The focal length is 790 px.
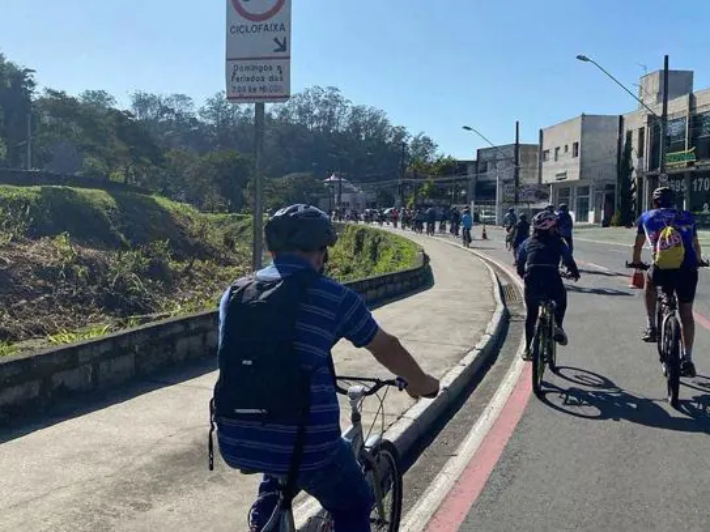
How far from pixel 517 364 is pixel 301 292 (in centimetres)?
670

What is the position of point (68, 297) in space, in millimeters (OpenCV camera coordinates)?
(-5717, 627, 15656)

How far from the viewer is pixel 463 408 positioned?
7.04 meters

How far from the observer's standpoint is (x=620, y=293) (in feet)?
51.7

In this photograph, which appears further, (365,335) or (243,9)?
(243,9)

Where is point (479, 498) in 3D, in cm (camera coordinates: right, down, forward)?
(75, 141, 479)

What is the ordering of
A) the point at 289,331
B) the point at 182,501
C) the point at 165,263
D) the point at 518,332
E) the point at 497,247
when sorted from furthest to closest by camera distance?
the point at 497,247, the point at 165,263, the point at 518,332, the point at 182,501, the point at 289,331

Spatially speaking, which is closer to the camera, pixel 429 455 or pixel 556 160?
pixel 429 455

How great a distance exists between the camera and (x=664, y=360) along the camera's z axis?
7.10 metres

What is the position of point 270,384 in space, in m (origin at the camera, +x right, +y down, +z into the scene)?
(-0.27, 0.38, 2.50)

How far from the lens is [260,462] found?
2.64m

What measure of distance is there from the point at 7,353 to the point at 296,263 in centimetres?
561

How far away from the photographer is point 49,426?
18.5 feet

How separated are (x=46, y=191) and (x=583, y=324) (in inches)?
654

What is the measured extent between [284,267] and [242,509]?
2158 mm

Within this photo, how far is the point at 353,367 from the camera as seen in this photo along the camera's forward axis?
26.6ft

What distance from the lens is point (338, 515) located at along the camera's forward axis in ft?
9.55

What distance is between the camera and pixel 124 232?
23.9 metres

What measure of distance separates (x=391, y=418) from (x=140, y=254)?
16.1 meters

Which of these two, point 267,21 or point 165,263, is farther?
point 165,263

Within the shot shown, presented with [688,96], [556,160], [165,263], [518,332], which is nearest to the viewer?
[518,332]

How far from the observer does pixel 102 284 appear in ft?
56.4

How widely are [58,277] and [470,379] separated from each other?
1128 cm
